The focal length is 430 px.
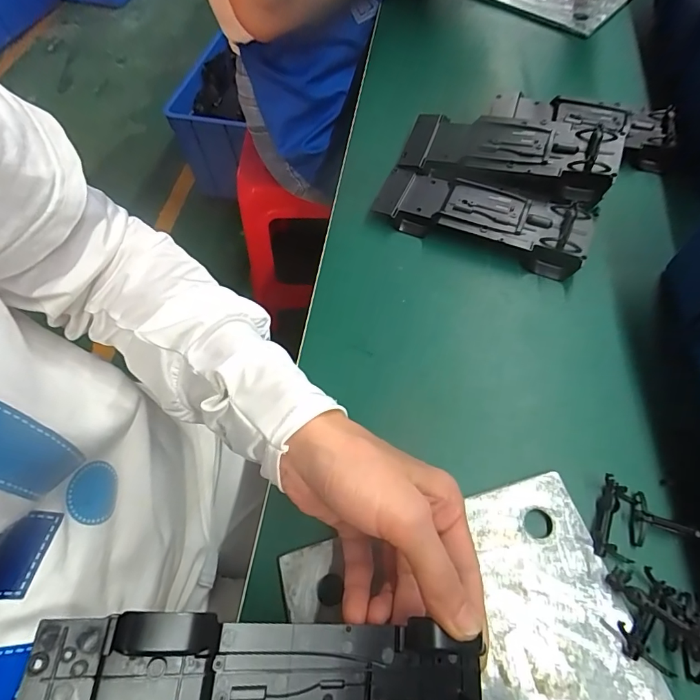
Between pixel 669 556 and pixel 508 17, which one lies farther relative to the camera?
pixel 508 17

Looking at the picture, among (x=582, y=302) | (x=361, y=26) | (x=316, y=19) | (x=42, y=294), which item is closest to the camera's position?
(x=42, y=294)

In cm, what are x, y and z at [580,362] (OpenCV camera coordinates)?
(19.2, 1.1, 36.2)

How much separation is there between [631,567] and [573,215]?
280 millimetres

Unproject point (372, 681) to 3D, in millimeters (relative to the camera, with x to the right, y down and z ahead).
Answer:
(10, 151, 197)

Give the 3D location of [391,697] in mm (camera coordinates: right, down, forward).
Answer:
(19, 158, 198)

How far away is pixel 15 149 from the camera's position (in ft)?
0.673

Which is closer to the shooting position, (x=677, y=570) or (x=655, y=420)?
(x=677, y=570)

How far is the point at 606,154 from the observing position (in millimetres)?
388

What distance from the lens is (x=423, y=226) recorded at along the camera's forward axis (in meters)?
0.408

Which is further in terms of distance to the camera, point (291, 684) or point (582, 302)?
point (582, 302)

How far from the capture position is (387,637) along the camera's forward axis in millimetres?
204

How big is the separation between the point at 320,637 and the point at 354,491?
6.6 centimetres

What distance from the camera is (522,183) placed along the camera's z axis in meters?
0.404

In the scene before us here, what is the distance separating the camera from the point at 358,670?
19.7 centimetres

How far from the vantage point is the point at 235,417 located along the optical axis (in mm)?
243

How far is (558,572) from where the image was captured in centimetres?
27.0

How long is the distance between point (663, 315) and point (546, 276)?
0.119 meters

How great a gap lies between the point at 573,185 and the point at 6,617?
1.677 ft

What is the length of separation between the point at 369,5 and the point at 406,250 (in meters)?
0.442

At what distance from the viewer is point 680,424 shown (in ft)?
1.257

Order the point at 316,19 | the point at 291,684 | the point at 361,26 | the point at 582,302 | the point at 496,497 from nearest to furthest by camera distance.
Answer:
the point at 291,684 → the point at 496,497 → the point at 582,302 → the point at 316,19 → the point at 361,26

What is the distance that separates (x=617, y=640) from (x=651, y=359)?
0.823 ft
